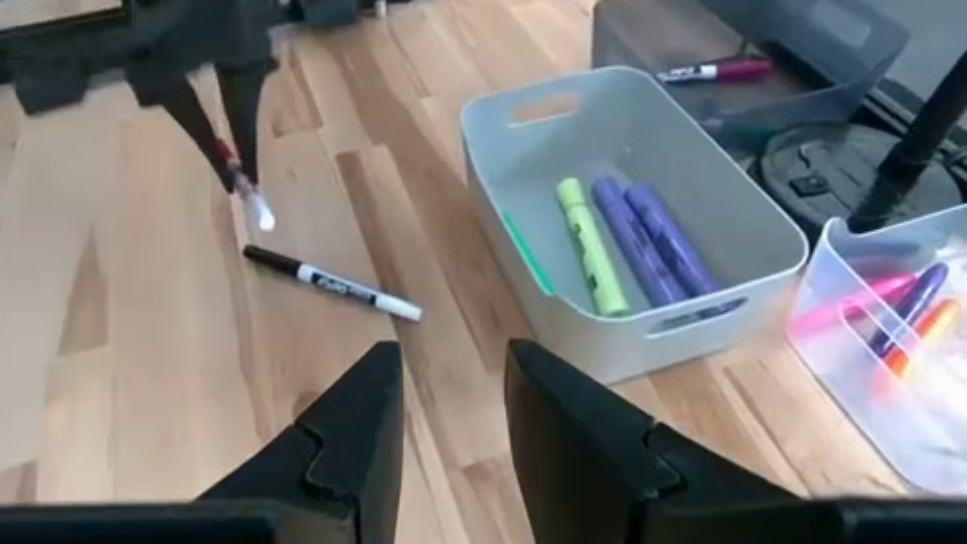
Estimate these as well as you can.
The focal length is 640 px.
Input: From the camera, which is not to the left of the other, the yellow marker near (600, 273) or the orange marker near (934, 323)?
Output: the orange marker
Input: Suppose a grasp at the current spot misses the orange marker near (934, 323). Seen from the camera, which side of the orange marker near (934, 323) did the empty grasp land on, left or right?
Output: left
